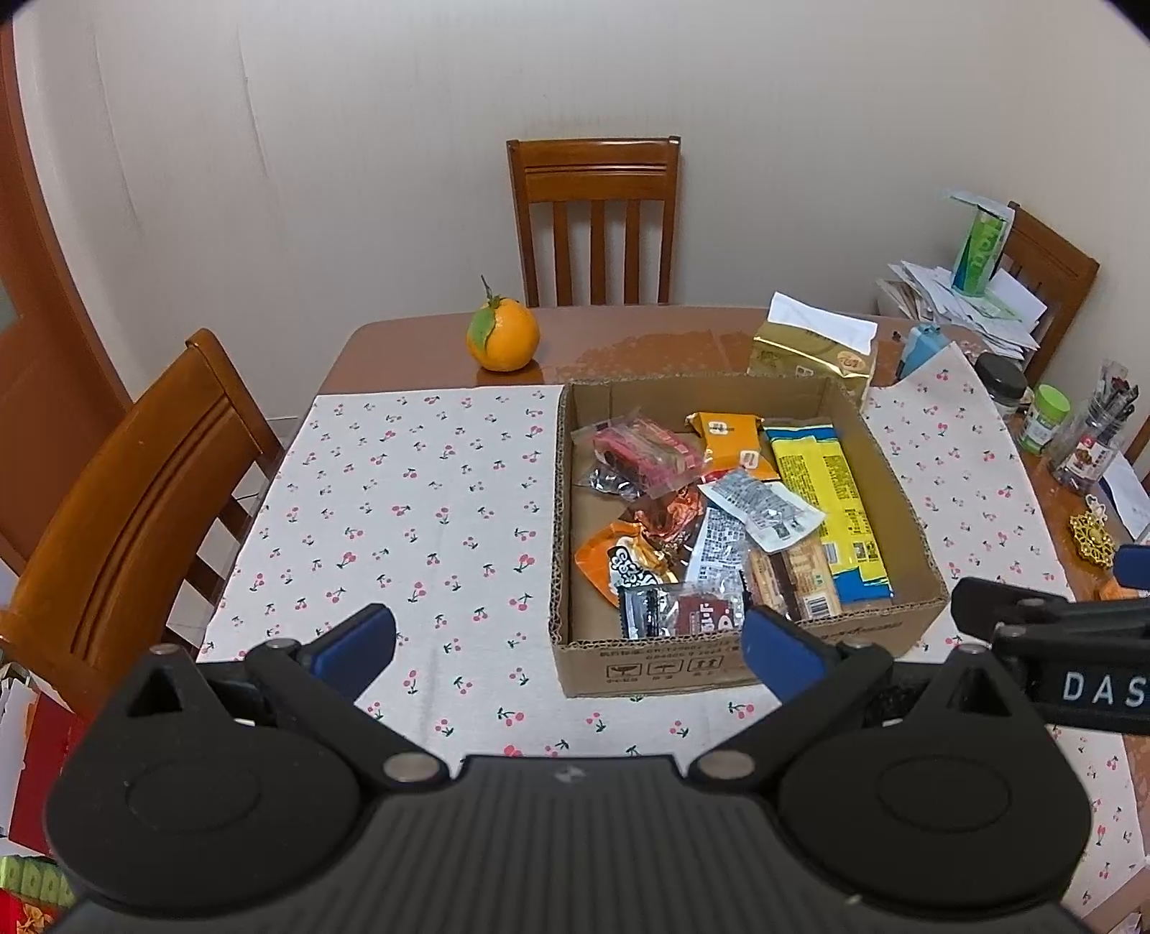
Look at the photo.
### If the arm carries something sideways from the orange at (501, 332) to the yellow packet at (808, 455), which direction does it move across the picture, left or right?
right

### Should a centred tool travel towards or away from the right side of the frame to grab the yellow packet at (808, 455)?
towards

